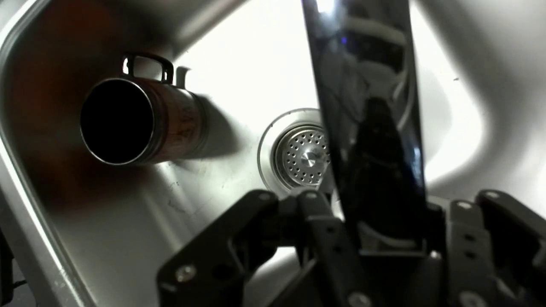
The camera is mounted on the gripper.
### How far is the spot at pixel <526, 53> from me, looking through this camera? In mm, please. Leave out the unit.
260

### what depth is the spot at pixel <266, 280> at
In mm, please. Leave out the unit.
403

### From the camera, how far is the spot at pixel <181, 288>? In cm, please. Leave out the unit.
7.9

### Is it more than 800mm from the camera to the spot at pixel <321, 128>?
no

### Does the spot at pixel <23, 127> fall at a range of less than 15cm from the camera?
no

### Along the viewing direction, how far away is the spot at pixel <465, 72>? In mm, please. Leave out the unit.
317

